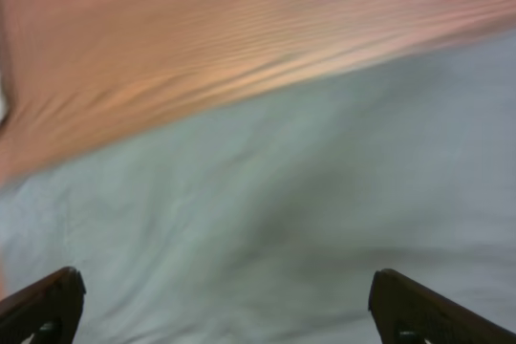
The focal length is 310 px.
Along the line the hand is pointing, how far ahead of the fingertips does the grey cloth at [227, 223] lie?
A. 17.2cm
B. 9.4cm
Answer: A
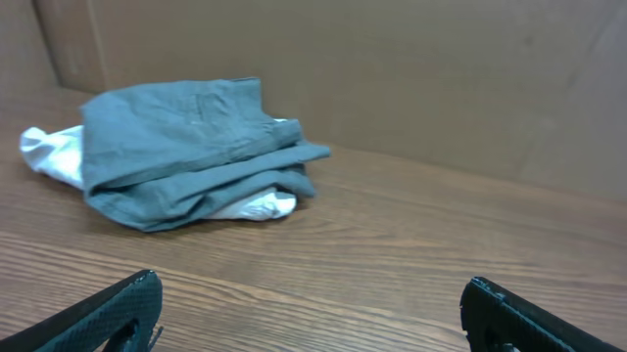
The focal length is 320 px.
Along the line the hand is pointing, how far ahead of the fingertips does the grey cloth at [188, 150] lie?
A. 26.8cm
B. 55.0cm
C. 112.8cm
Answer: A
